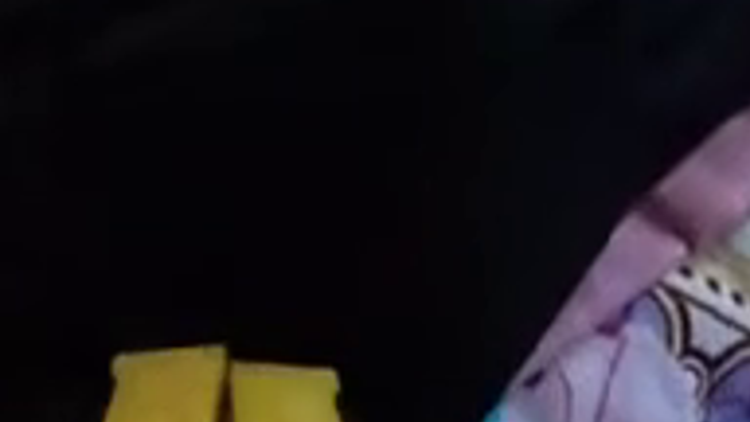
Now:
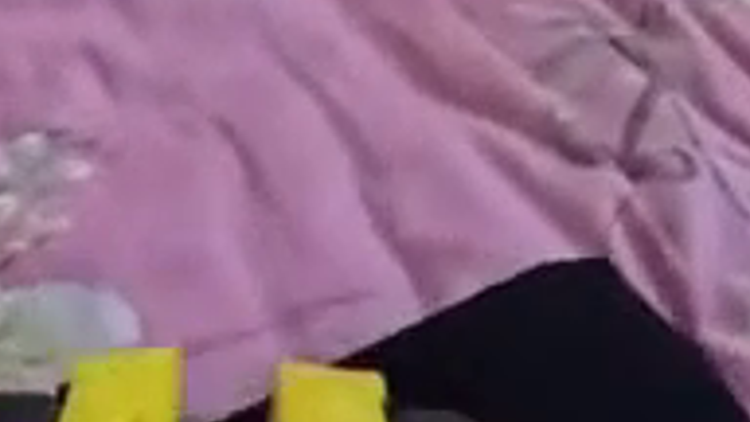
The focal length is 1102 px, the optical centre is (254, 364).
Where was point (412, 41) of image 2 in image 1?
out of view
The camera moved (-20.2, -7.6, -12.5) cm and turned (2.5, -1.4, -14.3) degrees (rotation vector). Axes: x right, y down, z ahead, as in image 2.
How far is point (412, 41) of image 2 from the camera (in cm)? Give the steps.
Match in image 1: out of view, so can't triangulate
Depth ≈ 43.2 cm
